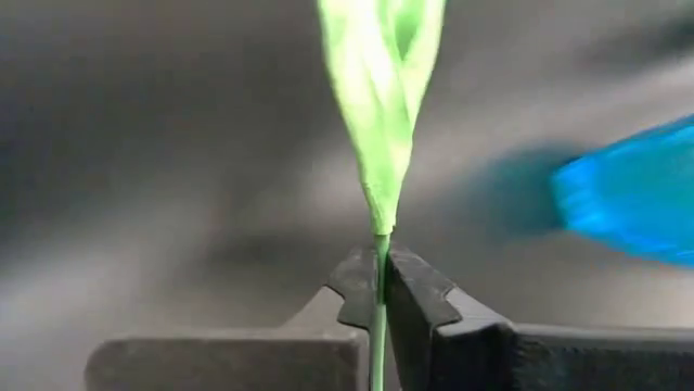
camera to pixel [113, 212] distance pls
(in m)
approx. 0.170 meters
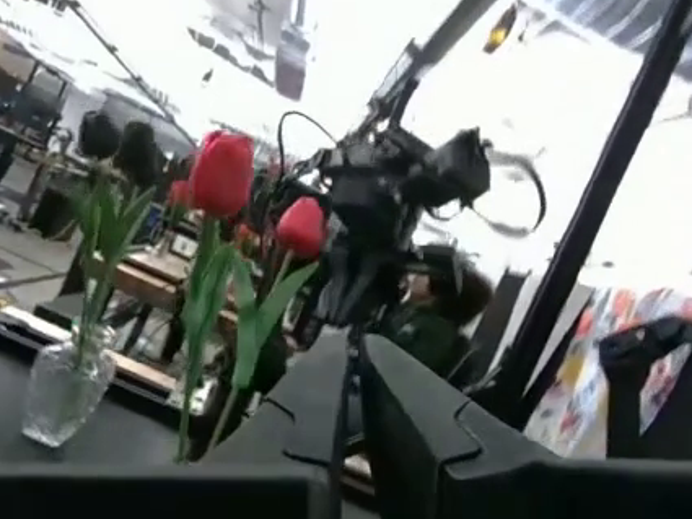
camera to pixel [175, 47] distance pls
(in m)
approx. 5.117 meters
